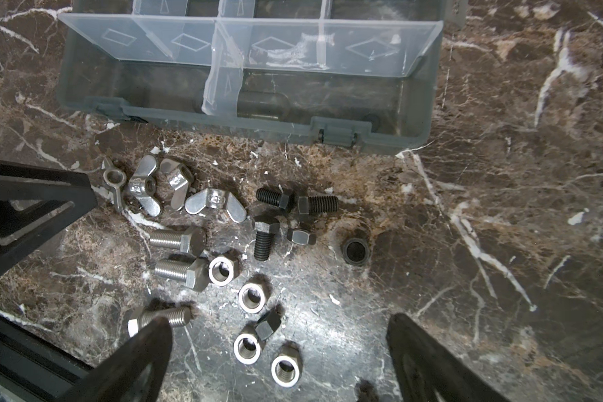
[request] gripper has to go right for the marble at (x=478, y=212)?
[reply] yes
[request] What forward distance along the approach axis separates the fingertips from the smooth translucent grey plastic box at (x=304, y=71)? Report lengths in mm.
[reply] 168 mm
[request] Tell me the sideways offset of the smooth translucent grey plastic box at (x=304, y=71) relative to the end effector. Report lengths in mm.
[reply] right 20 mm
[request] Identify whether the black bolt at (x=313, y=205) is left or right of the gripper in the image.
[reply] right
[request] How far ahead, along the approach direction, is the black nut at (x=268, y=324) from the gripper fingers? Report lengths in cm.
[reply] 5.7 cm
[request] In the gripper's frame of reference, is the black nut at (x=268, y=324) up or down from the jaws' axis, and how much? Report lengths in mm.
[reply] down 76 mm
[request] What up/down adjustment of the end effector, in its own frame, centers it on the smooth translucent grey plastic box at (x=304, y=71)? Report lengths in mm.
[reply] up 93 mm
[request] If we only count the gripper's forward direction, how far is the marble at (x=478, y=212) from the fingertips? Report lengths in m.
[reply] 0.090 m
